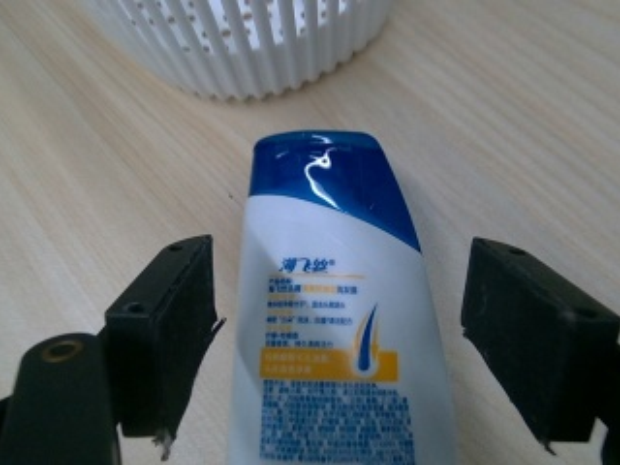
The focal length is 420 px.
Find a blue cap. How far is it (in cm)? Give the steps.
Pixel: (330, 173)
Edges: (255, 146), (402, 195)
Apparent span = √((402 − 255)² + (195 − 146)²) = 155 px
Real span ≈ 4.8 cm
Depth = focal length × real span / apparent span = 420 × 4.8 / 155 = 13.0 cm
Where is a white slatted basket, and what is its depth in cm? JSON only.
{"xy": [247, 45], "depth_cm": 13.7}
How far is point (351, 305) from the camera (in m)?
0.11
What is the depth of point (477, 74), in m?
0.17
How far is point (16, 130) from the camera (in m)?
0.18
